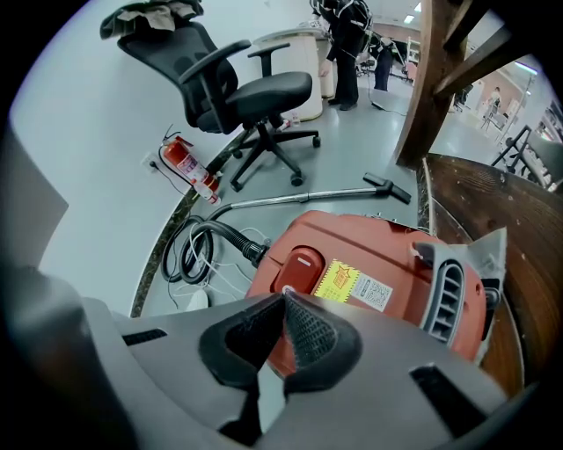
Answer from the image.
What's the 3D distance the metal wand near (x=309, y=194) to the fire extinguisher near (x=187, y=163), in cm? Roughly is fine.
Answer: Just about 73 centimetres.
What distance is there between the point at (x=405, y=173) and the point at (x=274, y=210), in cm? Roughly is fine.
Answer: They're about 81 centimetres apart.
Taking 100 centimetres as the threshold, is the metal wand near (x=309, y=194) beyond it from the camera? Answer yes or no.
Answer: No.
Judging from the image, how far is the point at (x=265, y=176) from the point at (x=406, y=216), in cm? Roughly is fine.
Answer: Estimated: 84 centimetres.
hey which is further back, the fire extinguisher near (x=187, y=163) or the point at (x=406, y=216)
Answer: Looks like the fire extinguisher near (x=187, y=163).
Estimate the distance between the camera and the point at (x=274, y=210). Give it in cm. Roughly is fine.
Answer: Maybe 70 centimetres.
